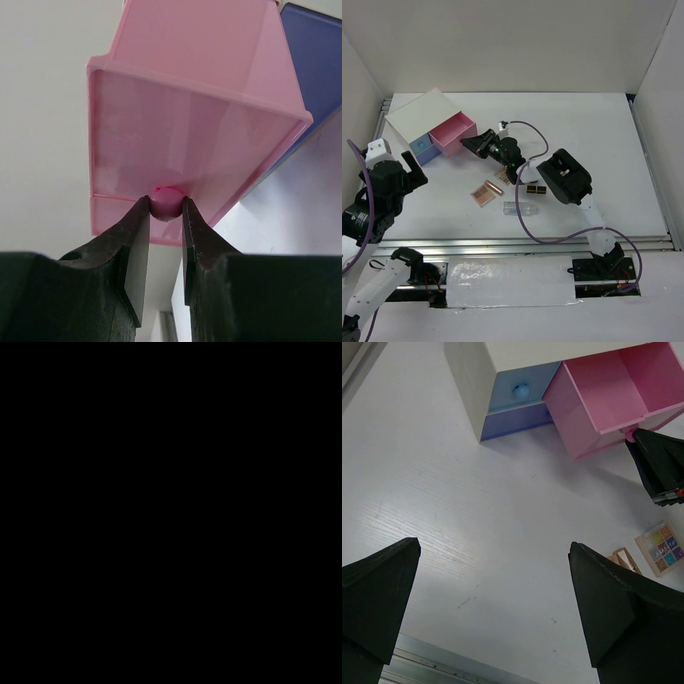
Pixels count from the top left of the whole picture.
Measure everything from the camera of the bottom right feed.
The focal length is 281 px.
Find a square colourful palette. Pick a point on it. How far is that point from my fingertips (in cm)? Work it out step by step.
Where the fingertips would meet: at (492, 547), depth ≈ 14.9 cm
Square colourful palette: at (661, 549), depth ≈ 44.5 cm
Forward = object depth - fingertip depth = 44.5 - 14.9 = 29.6 cm
Right of the fingertips ≈ 25.9 cm
Down from the fingertips ≈ 3.7 cm
Distance = √(forward² + right² + down²) = √(29.6² + 25.9² + 3.7²) = 39.5 cm
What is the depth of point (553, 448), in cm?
44.6
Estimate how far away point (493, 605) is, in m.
0.379
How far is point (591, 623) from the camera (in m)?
0.112
